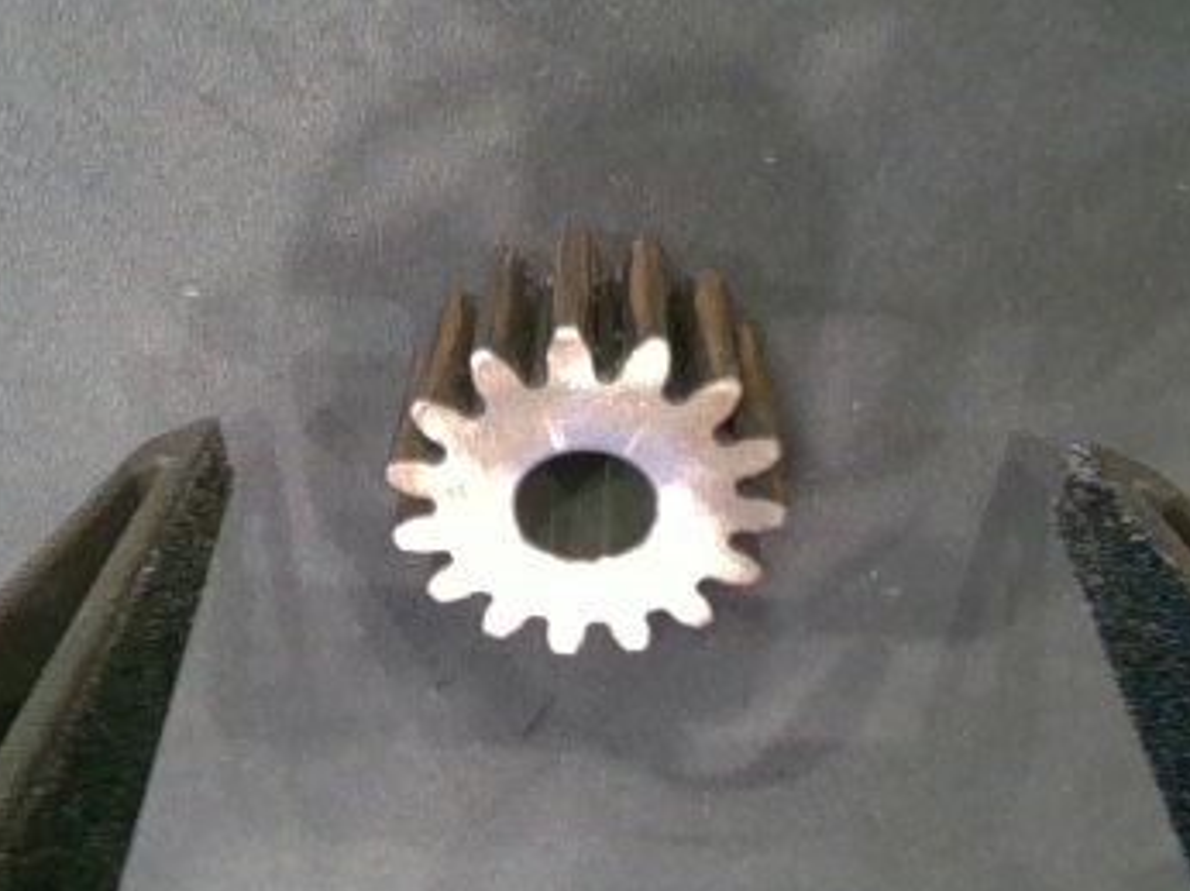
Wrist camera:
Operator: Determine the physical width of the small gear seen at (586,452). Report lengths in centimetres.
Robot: 3.9 centimetres.
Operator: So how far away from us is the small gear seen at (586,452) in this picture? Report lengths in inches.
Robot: 4.8 inches.
